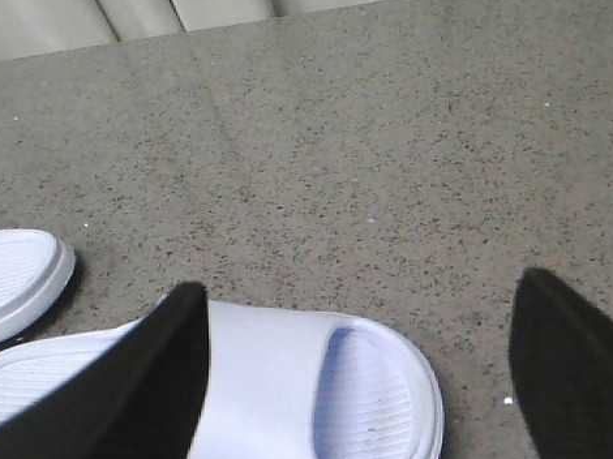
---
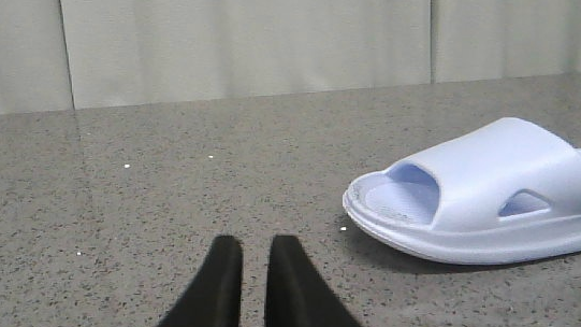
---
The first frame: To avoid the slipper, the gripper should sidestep right.
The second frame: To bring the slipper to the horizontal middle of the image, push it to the left.
